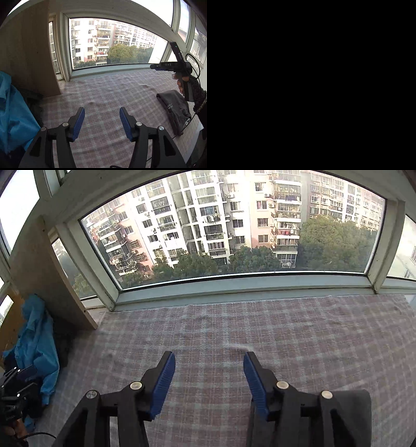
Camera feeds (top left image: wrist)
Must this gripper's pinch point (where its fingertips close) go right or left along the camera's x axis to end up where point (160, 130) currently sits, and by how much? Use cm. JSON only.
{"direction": "right", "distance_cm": 5.7}

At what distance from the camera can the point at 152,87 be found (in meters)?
0.445

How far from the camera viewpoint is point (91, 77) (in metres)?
0.447

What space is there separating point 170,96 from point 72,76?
574mm

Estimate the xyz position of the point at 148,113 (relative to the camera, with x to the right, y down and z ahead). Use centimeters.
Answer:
(20.6, 11.8, 31.0)

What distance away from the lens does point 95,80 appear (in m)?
0.428

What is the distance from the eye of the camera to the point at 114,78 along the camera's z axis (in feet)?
1.504

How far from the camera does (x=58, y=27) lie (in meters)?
0.197

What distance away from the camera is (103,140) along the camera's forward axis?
0.717 ft

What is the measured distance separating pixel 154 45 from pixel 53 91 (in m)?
0.779

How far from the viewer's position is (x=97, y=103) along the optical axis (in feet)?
1.058

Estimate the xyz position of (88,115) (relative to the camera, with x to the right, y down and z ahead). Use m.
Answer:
(-0.055, 0.104, 0.282)

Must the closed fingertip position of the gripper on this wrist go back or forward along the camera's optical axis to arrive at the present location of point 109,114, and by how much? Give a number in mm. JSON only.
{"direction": "forward", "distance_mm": 160}

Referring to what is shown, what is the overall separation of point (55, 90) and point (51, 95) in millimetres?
35

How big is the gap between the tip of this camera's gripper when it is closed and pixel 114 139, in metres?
0.173

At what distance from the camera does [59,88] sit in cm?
30.5

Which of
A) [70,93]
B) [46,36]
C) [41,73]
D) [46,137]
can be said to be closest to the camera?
[46,137]

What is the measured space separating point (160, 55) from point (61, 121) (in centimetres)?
94.0

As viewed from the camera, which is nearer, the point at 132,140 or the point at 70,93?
the point at 132,140

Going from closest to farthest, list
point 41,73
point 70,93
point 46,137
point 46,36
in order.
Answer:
point 46,137 → point 46,36 → point 41,73 → point 70,93

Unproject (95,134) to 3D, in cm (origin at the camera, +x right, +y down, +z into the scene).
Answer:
(-2.6, 15.7, 23.3)

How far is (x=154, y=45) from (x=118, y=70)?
0.420m

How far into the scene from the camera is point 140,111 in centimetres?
31.8

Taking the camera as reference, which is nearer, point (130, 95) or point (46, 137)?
point (46, 137)

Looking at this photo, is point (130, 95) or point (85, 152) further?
point (130, 95)

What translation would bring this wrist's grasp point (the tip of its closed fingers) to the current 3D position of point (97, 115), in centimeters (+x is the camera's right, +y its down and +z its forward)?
(-2.2, 7.0, 15.3)

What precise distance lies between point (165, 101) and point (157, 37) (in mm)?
516
